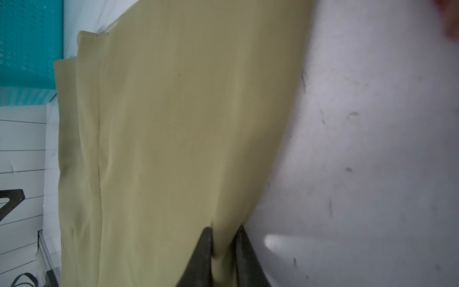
Q1. I'm aiming for the cloth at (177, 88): left or right from here? Reply in plain English.
A1. Left, I think.

Q2. How much up or down, in end-effector terms, separates the jaws' aim from the cloth? Reply in plain English.
A2. Move 2.7 inches up.

Q3. Along the approach direction, how far is the cloth past the fingertips? Reply in plain English.
A3. Still 2.2 inches.

